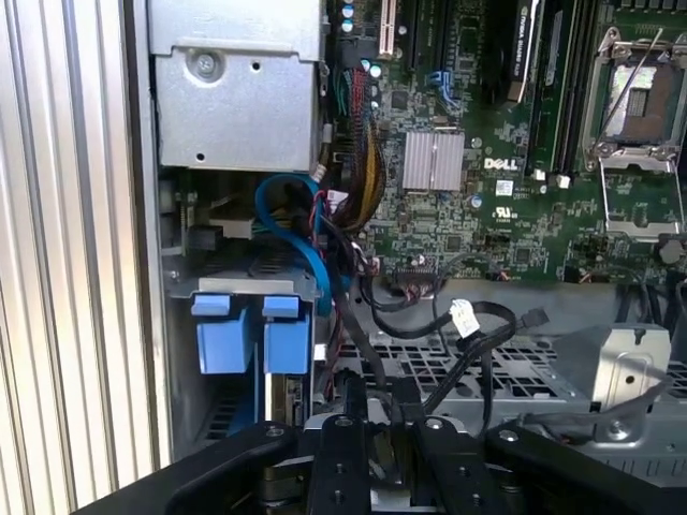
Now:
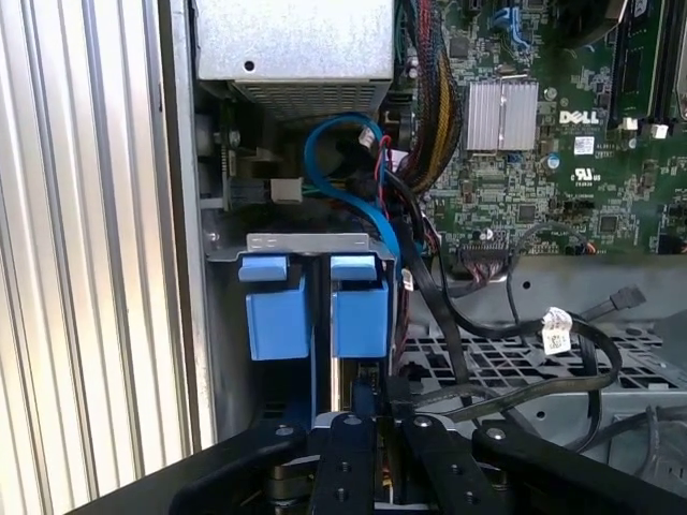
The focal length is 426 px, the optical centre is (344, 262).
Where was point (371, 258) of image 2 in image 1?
[296, 299]
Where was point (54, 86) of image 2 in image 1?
[38, 110]
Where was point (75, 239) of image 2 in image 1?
[56, 247]
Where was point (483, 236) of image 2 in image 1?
[415, 262]
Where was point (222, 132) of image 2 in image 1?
[182, 194]
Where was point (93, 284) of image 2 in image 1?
[72, 287]
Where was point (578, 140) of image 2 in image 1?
[499, 183]
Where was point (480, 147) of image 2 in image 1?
[414, 186]
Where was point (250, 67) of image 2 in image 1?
[201, 157]
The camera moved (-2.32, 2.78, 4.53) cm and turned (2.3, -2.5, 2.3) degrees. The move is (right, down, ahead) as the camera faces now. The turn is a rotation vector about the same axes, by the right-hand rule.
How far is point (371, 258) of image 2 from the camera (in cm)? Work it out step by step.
Same point in image 1: (296, 299)
Lens distortion: small
Corrected for the turn = (296, 299) rotated by (-2.3, 2.5, -2.3) degrees = (316, 318)
Parallax in y = 318 − 258 = 60 px
Pixels from centre = 318 − 262 = 56 px
Depth = (focal length × move down − pixels from centre × move ahead) / parallax = (426 × 2.78 − 56 × 4.53) / 60 = (1184.28 − 253.68) / 60 = 930.6 / 60 = 15.5 cm
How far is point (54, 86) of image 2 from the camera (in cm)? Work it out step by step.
Same point in image 1: (38, 110)
Lens distortion: small
Corrected for the turn = (38, 110) rotated by (-2.3, 2.5, -2.3) degrees = (64, 145)
Parallax in y = 145 − 86 = 59 px
Pixels from centre = 145 − 262 = -117 px
Depth = (focal length × move down − pixels from centre × move ahead) / parallax = (426 × 2.78 − (-117) × 4.53) / 59 = (1184.28 − (-530.01)) / 59 = 1714.29 / 59 = 29.1 cm
